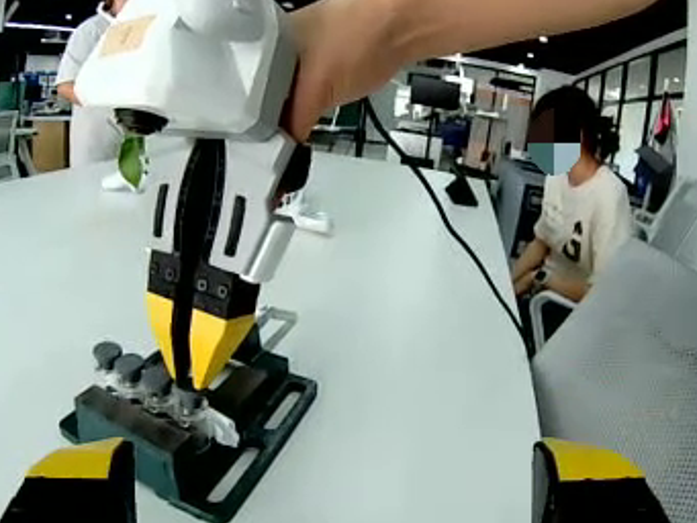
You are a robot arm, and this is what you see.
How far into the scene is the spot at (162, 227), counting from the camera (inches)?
About 7.9 inches.
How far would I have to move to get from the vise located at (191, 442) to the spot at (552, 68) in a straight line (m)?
About 6.279 metres.
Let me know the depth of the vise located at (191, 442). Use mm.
About 206 millimetres.
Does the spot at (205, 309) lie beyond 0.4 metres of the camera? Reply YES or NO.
NO.
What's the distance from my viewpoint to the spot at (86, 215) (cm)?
About 67.1 centimetres.
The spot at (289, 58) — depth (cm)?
About 17.4 centimetres.
